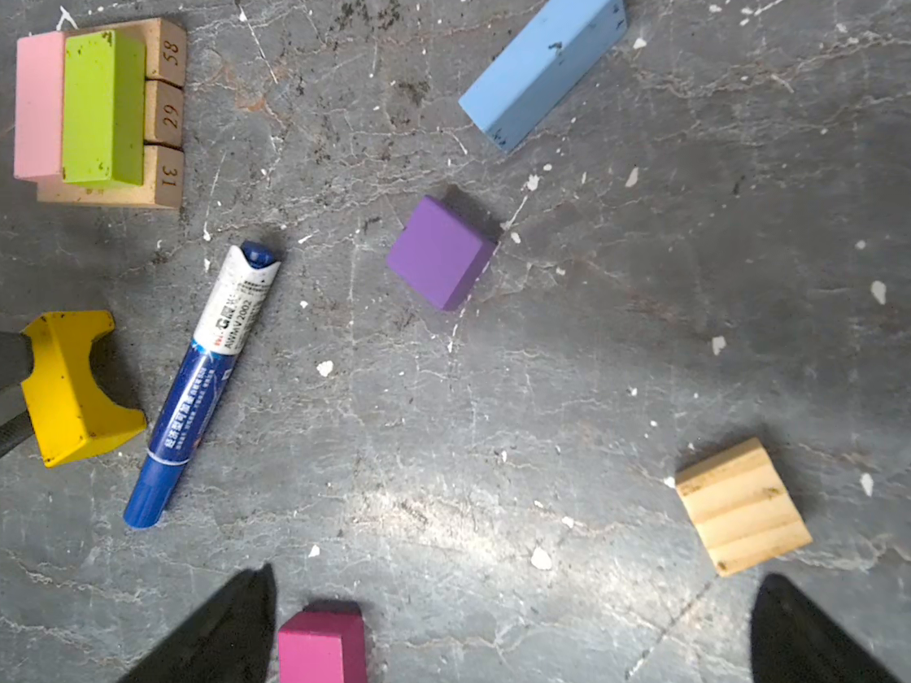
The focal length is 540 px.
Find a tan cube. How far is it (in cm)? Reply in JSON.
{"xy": [733, 493], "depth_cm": 17.0}
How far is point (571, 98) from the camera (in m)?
0.202
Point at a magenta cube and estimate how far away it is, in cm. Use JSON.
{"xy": [320, 638], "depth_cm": 21.0}
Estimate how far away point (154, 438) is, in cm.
23.3
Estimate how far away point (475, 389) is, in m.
0.210
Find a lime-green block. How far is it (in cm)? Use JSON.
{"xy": [103, 58], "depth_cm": 23.1}
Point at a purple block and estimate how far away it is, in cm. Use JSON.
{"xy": [440, 255], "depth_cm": 20.0}
